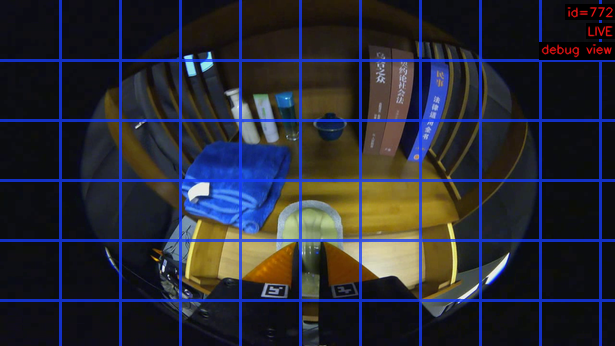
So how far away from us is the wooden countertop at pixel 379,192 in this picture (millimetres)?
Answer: Approx. 259 millimetres.
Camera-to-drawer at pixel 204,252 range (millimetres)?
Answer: Approx. 239 millimetres.
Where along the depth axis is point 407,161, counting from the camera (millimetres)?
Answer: Approx. 302 millimetres.
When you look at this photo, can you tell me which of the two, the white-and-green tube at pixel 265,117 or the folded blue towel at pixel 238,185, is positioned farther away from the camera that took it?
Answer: The white-and-green tube.
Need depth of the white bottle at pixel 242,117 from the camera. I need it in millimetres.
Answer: Approx. 317 millimetres.
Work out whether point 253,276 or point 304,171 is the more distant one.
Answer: Point 304,171.
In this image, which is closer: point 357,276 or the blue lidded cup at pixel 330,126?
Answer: Point 357,276.
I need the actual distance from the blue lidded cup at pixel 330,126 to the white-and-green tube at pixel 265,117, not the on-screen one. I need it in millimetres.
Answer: Approx. 149 millimetres.
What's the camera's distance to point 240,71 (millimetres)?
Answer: Approx. 288 millimetres.
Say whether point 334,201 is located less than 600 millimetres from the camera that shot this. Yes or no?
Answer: Yes.
